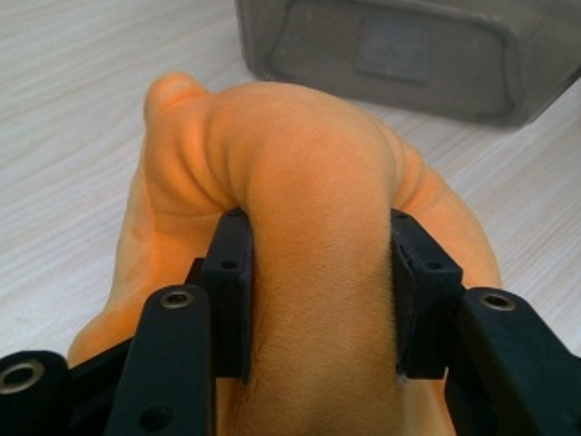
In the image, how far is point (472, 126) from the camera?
262 mm

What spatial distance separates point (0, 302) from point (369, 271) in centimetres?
18.7

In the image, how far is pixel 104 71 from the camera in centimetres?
26.8

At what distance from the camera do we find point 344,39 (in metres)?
0.226

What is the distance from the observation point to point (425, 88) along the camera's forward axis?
0.795 feet

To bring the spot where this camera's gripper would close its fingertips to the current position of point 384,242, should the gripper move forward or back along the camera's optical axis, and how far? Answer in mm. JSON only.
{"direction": "back", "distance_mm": 25}

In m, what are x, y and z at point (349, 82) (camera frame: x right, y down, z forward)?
(0.038, -0.087, 0.255)

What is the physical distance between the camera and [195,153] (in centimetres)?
11.1

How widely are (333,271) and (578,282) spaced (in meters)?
0.190

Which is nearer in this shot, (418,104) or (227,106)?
(227,106)

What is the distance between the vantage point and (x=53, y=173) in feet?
0.729

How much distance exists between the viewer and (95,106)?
251 millimetres

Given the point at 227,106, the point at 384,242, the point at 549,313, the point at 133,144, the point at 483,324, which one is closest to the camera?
the point at 483,324

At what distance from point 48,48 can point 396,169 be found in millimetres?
282

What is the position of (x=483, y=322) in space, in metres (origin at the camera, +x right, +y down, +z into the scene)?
(0.031, 0.017, 0.065)

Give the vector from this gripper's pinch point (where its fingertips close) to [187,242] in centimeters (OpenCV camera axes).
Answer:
(-4.0, 0.0, 1.2)

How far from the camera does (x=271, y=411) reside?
0.258 feet

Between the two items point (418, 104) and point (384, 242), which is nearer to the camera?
point (384, 242)

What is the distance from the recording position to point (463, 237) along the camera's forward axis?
0.123 meters

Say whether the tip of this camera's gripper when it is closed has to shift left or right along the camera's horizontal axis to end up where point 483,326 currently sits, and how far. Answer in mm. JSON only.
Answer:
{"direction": "right", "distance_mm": 24}

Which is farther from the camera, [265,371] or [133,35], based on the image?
[133,35]

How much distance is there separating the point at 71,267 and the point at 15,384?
0.521 ft

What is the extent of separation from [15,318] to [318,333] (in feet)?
0.560

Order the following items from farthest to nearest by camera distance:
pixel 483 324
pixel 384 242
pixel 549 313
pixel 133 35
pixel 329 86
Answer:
pixel 133 35 → pixel 329 86 → pixel 549 313 → pixel 384 242 → pixel 483 324

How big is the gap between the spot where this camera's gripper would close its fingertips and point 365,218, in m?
0.028

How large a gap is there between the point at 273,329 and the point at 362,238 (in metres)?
0.027

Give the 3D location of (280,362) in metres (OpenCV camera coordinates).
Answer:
(-0.002, 0.029, 0.079)
